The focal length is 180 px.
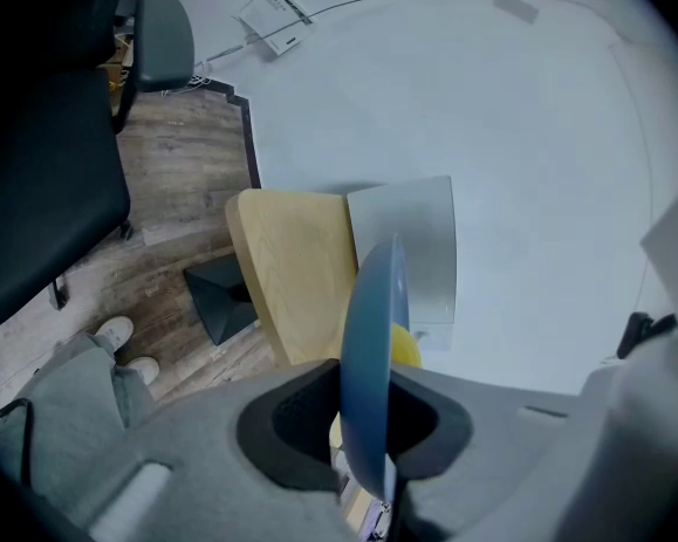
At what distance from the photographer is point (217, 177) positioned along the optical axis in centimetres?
76.5

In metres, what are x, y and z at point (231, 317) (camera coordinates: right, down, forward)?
(-0.559, 0.238, 0.827)

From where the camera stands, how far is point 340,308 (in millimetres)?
396

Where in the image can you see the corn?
[406,349]

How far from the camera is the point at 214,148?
0.725 meters

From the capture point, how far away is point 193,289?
0.682 meters

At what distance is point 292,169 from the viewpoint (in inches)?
31.66

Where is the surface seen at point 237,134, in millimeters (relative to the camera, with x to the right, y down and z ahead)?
(-607, -803, 818)

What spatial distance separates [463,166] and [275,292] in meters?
0.708

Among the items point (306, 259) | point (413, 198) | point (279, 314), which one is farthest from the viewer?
point (413, 198)

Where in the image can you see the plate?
(369, 329)

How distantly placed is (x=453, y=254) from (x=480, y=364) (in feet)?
2.484

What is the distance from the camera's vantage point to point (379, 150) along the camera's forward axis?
0.605 metres

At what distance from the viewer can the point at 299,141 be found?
29.06 inches

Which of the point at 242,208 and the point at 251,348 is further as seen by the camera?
the point at 251,348

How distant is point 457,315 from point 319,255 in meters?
0.684

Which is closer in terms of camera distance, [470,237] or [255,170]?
[470,237]

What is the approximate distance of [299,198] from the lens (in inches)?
11.23

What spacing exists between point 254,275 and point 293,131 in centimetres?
87.2
